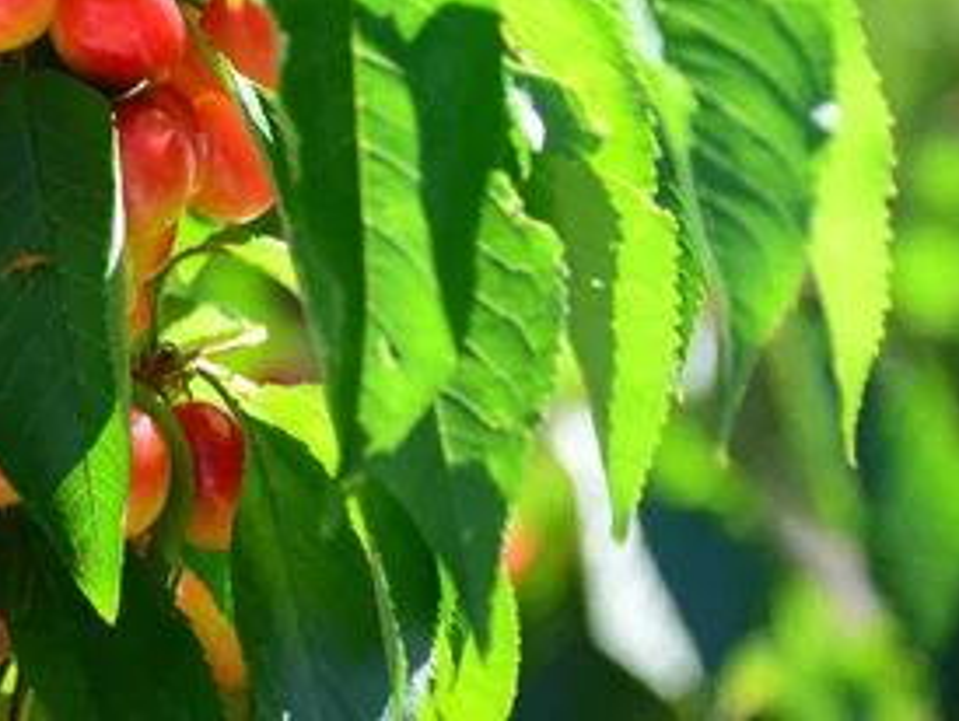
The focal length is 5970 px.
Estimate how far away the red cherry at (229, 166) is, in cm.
103.8
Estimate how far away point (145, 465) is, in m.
1.04
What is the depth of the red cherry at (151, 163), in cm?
101.7
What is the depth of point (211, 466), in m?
1.06
